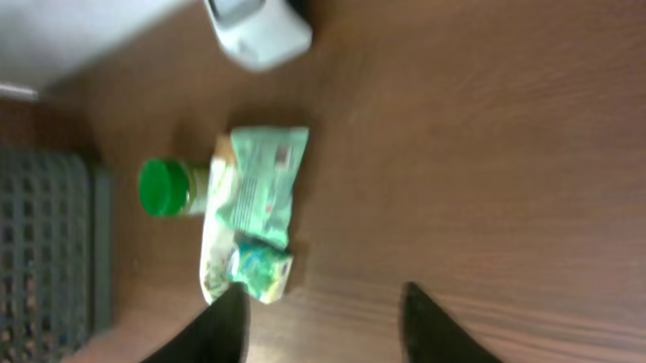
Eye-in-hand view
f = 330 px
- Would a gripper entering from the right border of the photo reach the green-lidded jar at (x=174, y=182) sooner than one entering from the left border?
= no
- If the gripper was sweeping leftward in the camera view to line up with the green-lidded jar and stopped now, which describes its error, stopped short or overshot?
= stopped short
